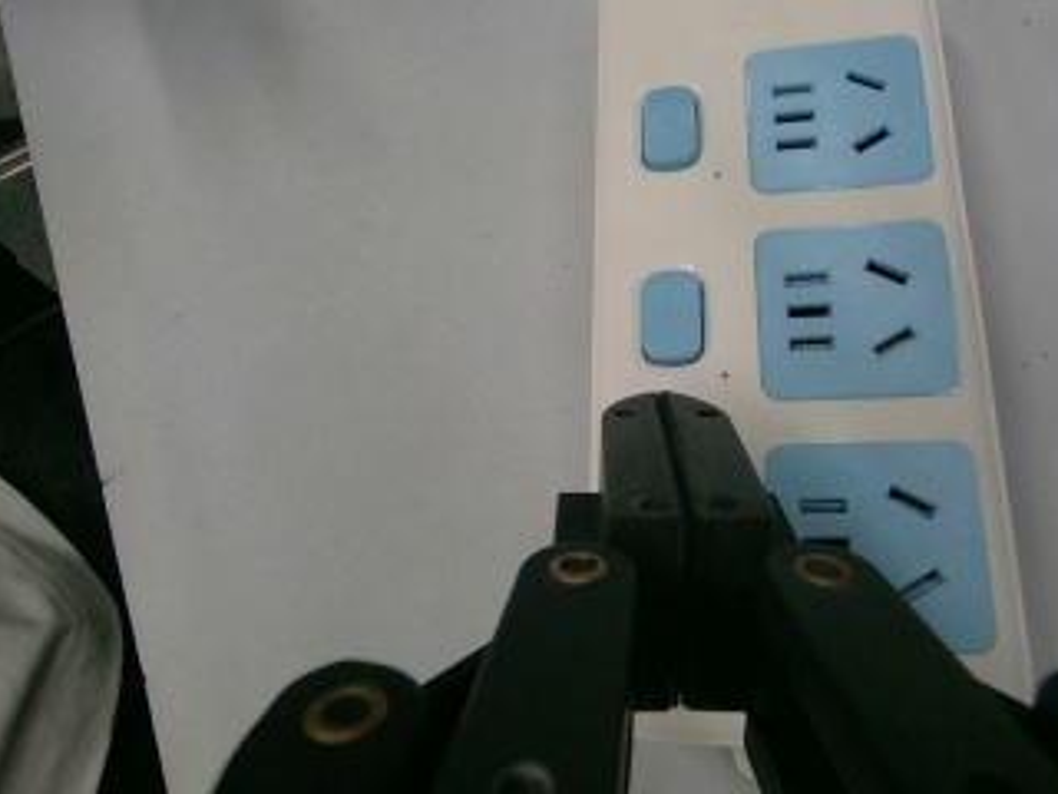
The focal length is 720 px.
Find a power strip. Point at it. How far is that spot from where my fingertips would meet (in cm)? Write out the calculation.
Where the fingertips would meet: at (640, 438), depth ≈ 11.2 cm
Power strip: at (788, 292), depth ≈ 13.4 cm
Forward = object depth - fingertip depth = 13.4 - 11.2 = 2.2 cm
Right of the fingertips ≈ 2.9 cm
Down from the fingertips ≈ -2.6 cm
Total distance = √(forward² + right² + down²) = √(2.2² + 2.9² + (-2.6)²) = 4.5 cm
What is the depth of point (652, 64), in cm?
15.5
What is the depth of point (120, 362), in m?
0.197
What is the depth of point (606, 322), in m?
0.141
